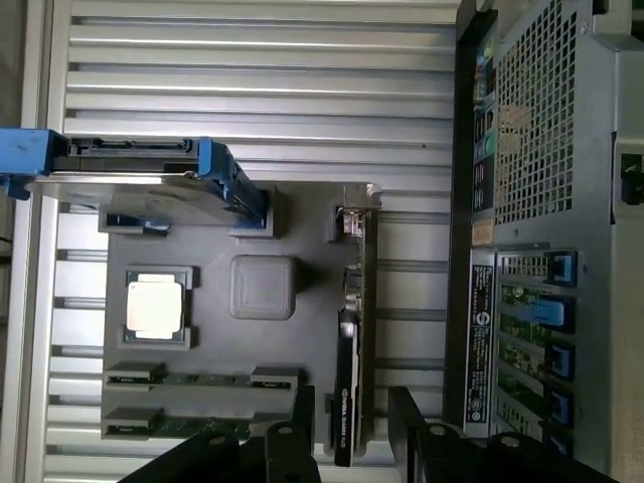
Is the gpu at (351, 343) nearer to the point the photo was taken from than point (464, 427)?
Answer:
yes
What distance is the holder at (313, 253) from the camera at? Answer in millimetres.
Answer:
Estimated at 320 mm.
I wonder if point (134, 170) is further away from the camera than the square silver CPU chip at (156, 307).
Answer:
no
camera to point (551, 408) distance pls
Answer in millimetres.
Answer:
Approximately 183 mm.
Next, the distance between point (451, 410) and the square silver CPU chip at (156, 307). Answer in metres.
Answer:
The distance is about 0.240 m.
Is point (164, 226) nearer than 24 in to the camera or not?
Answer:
yes
